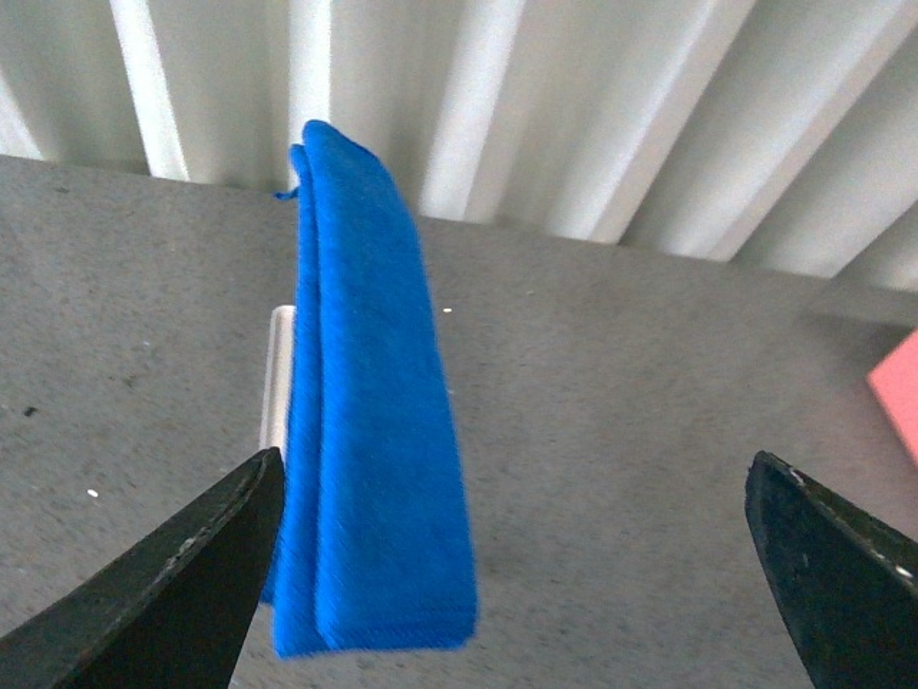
Prompt: In image terms, is the towel @ column 373, row 416 left of the end effector?
Response: Yes

Prompt: How far does the TCP still need to travel forward to reach the level of the tray @ column 276, row 381? No need to be exact.
Response: 30 cm ahead.

Prompt: Determine if the end effector, advanced 10 cm along its pointing direction, would still be short of the towel @ column 373, row 416.
Response: Yes

Prompt: Which way is the tray @ column 276, row 381 from the fingertips, left or right, and how far? No need to be exact.
Response: My estimate is 15 cm left.

